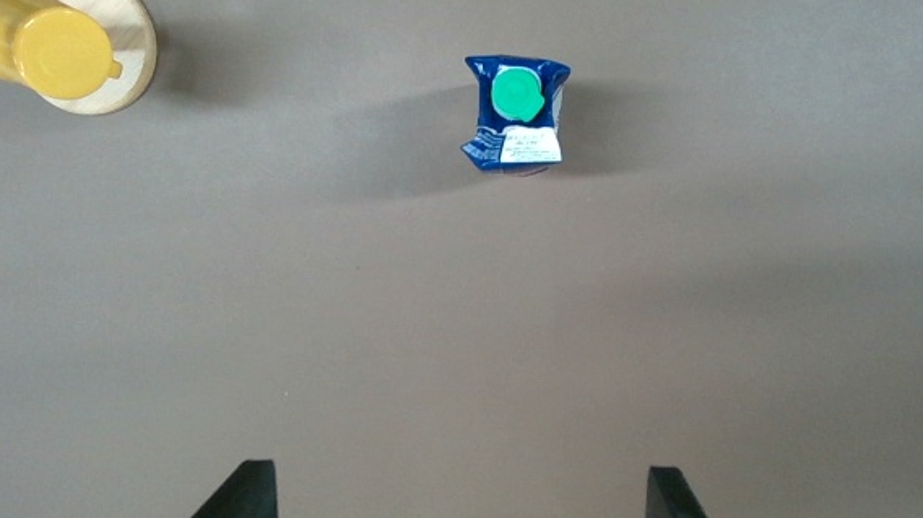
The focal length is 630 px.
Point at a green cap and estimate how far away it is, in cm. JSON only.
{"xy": [517, 98], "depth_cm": 39.1}
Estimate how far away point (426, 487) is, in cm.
66.0
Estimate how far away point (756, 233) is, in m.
0.601
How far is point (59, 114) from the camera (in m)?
0.596
